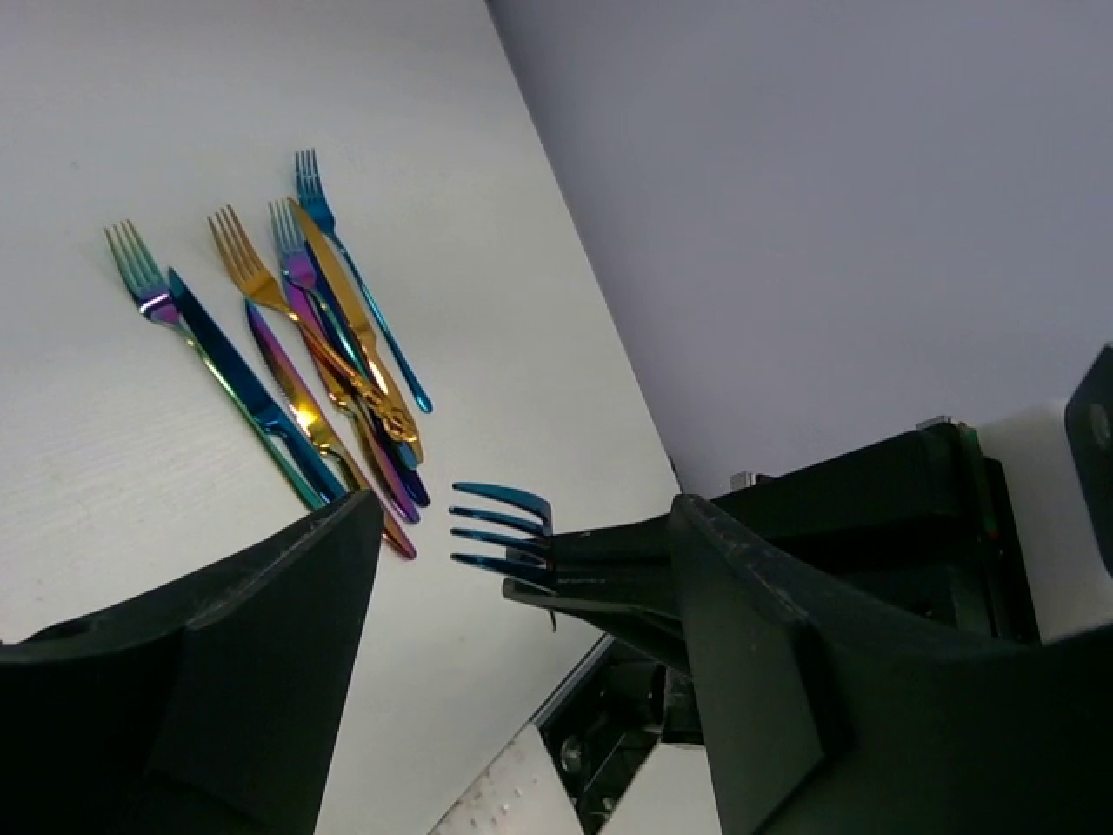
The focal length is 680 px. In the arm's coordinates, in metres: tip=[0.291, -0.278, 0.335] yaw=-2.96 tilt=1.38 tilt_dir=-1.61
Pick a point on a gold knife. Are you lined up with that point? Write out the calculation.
Gold knife: at (334, 273)
Going straight down, the gripper lands at: (73, 618)
Gap right in the picture: about 0.102 m
Gap up in the picture: about 0.257 m
Picture right, in the arm's axes = (cos(yaw), sin(yaw)) = (cos(-2.96), sin(-2.96)) = (-0.984, -0.181)
Picture up, in the arm's axes = (-sin(yaw), cos(yaw)) = (0.181, -0.984)
Move = gap right * picture right + gap up * picture up = 0.102 * (-0.984, -0.181) + 0.257 * (0.181, -0.984) = (-0.054, -0.271) m
Target = tip + move = (0.291, -0.278) + (-0.054, -0.271) = (0.237, -0.549) m
Distance to move = sqrt((-0.054)^2 + (-0.271)^2) = 0.276 m
Lined up (within 0.02 m)? 0.276 >= 0.02, so no
